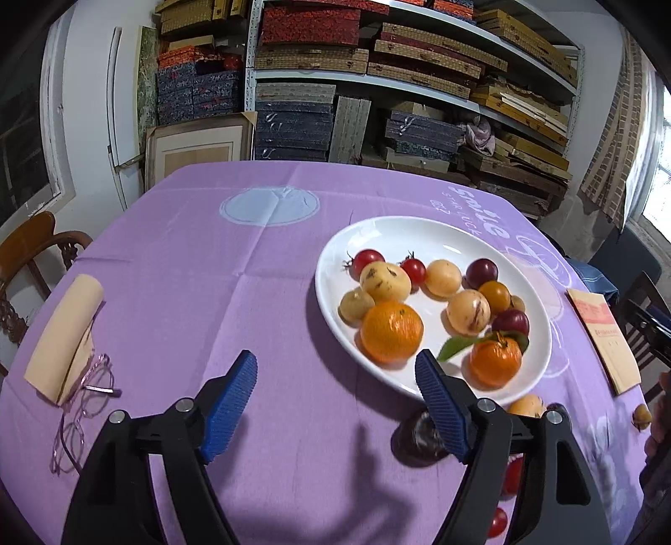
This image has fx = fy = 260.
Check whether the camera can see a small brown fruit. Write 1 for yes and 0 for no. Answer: 1
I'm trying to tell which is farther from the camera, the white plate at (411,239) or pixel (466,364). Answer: The white plate at (411,239).
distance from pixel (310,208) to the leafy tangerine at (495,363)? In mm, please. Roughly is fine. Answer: 338 millimetres.
